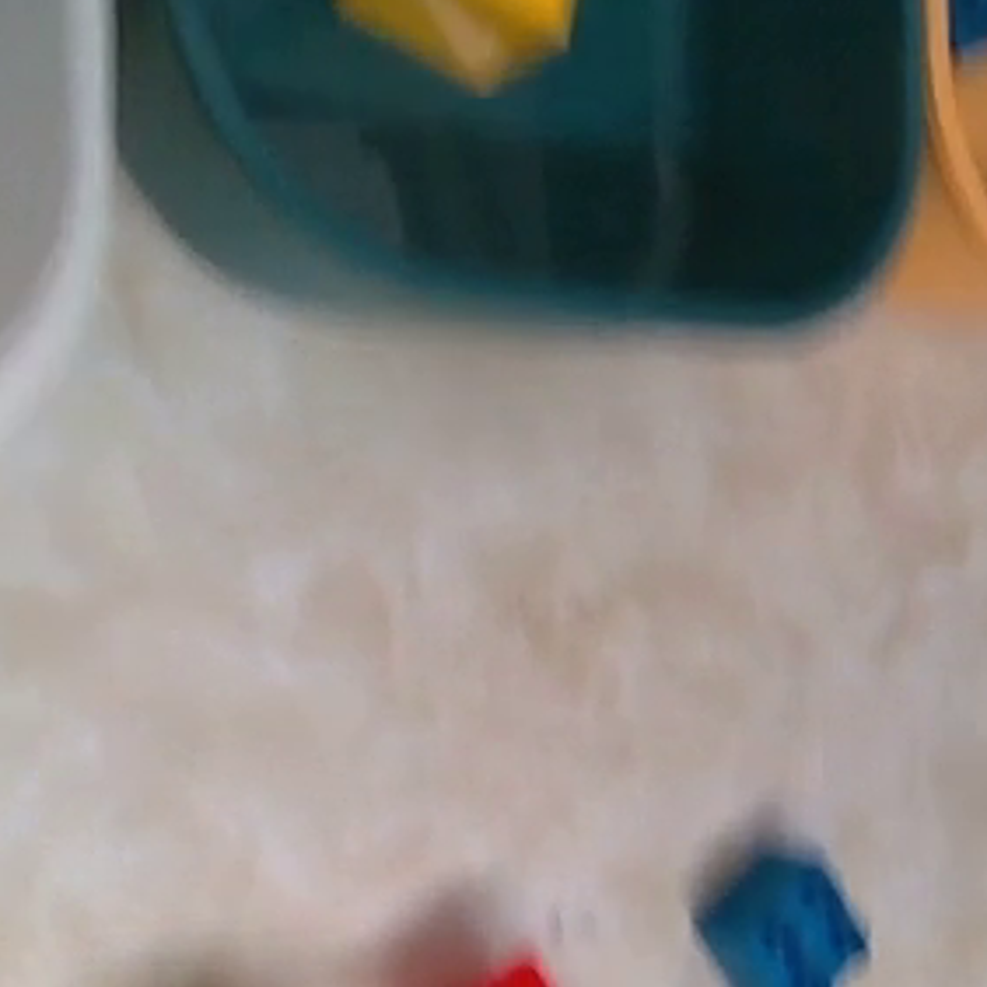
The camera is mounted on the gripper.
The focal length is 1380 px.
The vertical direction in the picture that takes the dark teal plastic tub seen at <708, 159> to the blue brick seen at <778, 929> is down.
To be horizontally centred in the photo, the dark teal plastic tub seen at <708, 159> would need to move left.
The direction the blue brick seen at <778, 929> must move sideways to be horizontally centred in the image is left.
